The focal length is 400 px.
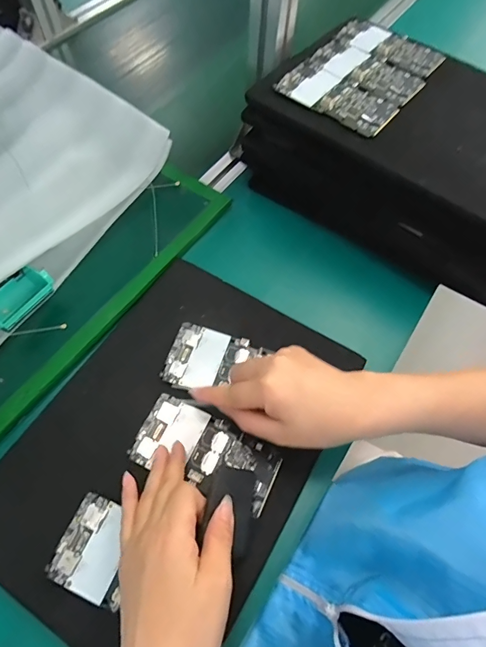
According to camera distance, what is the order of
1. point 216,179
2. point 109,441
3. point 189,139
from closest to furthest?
point 109,441 < point 216,179 < point 189,139

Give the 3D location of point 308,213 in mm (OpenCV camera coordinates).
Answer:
(85, -144, 517)

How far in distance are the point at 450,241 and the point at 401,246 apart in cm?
5.9

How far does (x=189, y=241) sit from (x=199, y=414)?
206 mm

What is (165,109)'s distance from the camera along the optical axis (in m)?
1.641

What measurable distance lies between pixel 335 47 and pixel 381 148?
0.172 metres

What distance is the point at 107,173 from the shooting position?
0.421 meters

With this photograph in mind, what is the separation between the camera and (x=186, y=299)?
17.78 inches

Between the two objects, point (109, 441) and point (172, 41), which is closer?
point (109, 441)

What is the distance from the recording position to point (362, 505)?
35.5cm

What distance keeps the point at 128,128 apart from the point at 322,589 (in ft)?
1.577

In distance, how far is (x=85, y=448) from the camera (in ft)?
1.312

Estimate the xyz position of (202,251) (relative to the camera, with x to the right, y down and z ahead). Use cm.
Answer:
(-6.1, -10.7, 59.1)

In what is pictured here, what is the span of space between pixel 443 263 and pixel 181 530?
15.09 inches

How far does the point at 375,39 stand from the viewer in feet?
1.609

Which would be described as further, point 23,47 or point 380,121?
point 23,47

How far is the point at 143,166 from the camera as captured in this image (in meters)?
0.424

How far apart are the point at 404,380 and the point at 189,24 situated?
144.6 cm

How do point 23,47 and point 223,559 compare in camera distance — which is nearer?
point 223,559

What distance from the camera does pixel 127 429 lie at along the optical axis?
0.420m

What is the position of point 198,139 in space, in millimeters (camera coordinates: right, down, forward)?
(-192, -795, 1708)

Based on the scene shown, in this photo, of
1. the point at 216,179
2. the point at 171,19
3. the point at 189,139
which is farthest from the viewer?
the point at 189,139

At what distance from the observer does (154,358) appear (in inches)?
17.31
